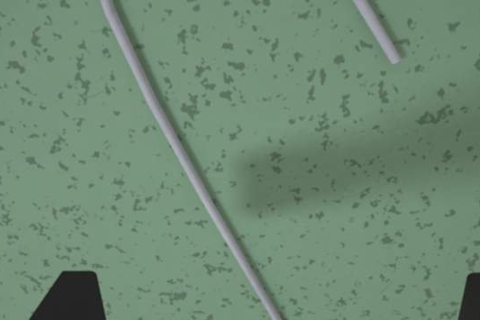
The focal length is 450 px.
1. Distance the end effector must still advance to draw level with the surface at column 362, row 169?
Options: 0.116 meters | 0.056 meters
0.056 meters
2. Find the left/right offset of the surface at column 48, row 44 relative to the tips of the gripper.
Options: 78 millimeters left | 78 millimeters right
78 millimeters left
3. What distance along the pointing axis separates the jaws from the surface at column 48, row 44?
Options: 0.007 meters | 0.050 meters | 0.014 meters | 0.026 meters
0.050 meters
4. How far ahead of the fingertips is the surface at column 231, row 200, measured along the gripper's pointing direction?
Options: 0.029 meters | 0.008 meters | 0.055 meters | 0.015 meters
0.055 meters
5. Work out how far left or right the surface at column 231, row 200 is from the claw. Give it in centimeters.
1.9 centimeters left
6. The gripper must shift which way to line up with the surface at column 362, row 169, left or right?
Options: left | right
right
